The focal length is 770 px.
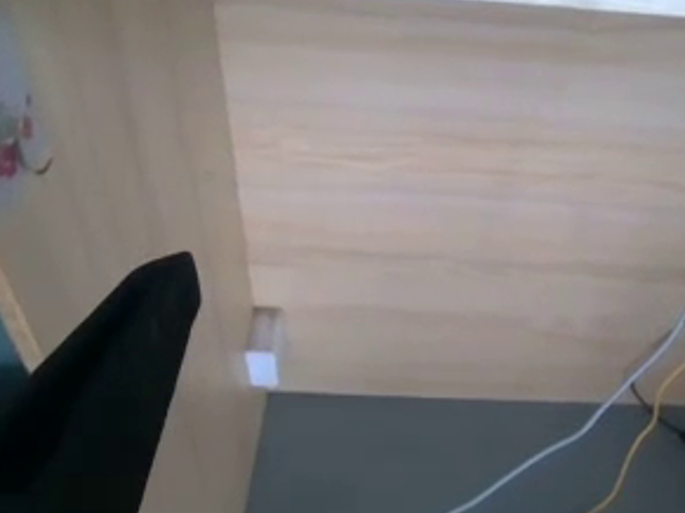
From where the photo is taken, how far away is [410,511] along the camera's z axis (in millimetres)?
1114

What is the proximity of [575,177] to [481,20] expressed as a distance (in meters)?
0.230

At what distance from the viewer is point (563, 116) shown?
0.872 m

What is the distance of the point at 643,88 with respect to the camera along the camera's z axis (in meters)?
0.839

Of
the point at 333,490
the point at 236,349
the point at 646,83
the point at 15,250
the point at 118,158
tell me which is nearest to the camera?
the point at 15,250

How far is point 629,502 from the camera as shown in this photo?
1112 mm

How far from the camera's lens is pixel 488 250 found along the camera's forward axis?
1.016 m

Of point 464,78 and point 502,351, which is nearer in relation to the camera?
point 464,78

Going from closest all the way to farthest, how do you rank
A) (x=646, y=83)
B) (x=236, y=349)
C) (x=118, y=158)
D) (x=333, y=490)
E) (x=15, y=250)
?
(x=15, y=250) < (x=118, y=158) < (x=646, y=83) < (x=236, y=349) < (x=333, y=490)

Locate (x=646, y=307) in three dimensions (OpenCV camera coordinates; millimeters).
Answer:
(422, 71, 1064)

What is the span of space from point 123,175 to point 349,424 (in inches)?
28.35

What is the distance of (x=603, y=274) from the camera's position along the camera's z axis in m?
1.031

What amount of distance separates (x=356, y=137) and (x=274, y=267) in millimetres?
235

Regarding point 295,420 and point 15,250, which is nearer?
point 15,250

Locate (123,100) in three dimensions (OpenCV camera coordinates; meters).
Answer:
(-0.147, -0.106, 0.581)

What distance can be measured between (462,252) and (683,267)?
0.962ft

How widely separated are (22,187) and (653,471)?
3.333 feet

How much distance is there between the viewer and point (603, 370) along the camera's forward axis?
1.169 metres

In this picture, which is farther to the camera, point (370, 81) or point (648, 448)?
point (648, 448)

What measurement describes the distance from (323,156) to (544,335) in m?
0.429

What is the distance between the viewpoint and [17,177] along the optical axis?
1.389ft

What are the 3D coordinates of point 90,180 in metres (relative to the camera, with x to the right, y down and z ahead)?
(-0.152, -0.046, 0.521)

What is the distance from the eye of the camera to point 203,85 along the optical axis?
2.609 feet
